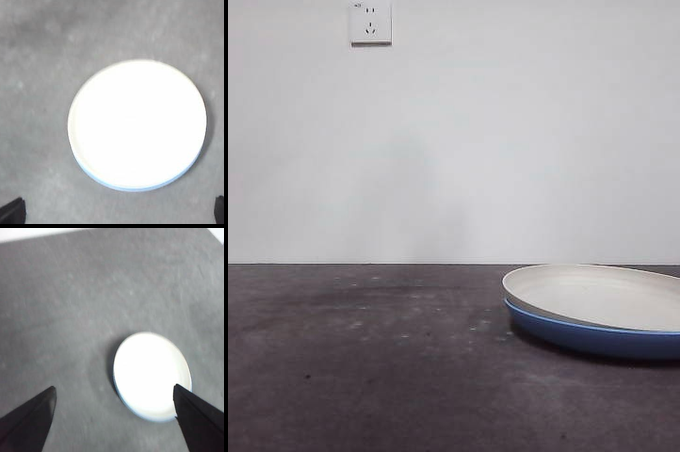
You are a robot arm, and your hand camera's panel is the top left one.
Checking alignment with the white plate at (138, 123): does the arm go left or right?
In the photo, the white plate at (138, 123) is found to the right of the gripper.

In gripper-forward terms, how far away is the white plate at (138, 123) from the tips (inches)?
In the gripper's forward direction, the gap from the tips to the white plate at (138, 123) measures 13.2in.

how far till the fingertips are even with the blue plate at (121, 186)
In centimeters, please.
Along the gripper's pointing direction, the blue plate at (121, 186) lies ahead of the fingertips by 25.0cm.

